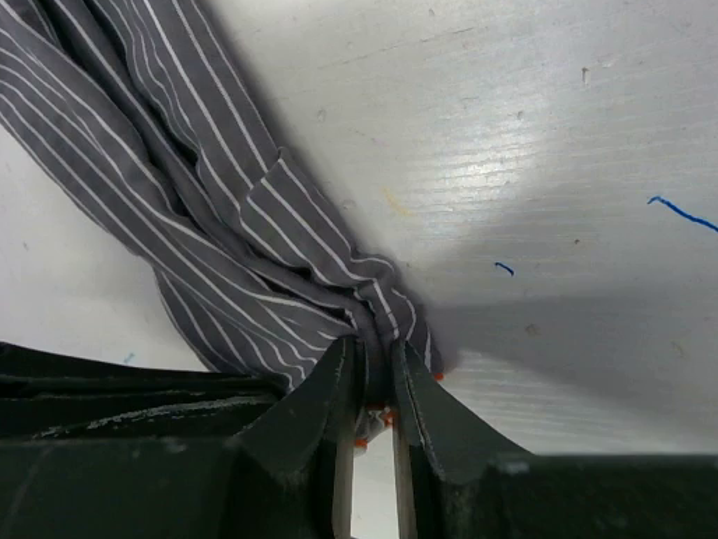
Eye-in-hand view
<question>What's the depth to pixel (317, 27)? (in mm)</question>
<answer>136 millimeters</answer>
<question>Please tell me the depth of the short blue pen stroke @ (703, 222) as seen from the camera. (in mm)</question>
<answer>105 millimeters</answer>
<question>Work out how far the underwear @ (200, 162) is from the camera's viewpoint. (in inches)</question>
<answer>6.1 inches</answer>
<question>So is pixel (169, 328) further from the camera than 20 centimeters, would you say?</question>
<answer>yes</answer>
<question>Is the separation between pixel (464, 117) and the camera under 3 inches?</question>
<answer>no</answer>
